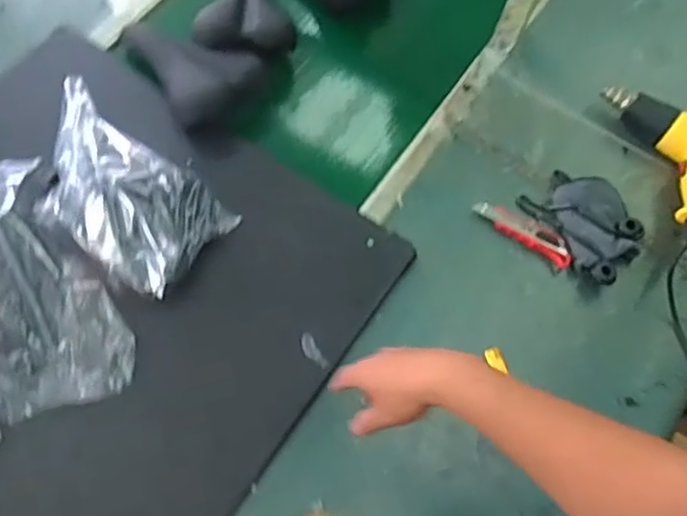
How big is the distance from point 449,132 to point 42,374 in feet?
2.317

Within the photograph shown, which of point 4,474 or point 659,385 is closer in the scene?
point 4,474

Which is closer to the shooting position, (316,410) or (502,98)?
(316,410)

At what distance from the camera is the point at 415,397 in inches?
23.88

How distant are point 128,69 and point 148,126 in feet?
0.385

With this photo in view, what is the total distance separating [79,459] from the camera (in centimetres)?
83.5

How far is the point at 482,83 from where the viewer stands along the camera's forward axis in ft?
3.719

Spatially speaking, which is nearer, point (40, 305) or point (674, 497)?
point (674, 497)

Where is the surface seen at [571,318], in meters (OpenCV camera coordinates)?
(0.341, 0.090, 0.989)

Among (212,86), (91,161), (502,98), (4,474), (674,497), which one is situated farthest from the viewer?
(502,98)

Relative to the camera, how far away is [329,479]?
0.865m

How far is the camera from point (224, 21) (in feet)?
3.389

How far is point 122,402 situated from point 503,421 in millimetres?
514

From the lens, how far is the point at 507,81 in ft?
3.738

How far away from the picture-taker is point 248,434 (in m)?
0.859

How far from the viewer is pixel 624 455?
1.655ft

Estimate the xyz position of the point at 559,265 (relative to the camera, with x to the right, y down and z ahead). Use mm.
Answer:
(328, 11, 1002)

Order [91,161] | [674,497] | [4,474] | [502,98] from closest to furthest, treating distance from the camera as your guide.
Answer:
[674,497], [4,474], [91,161], [502,98]

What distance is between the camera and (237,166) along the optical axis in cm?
100.8

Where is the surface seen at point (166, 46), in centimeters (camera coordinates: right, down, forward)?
(-28.4, -33.9, 106.1)

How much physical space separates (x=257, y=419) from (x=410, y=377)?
0.325 meters

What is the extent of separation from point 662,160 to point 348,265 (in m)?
0.556

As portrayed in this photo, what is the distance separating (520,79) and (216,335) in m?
0.683
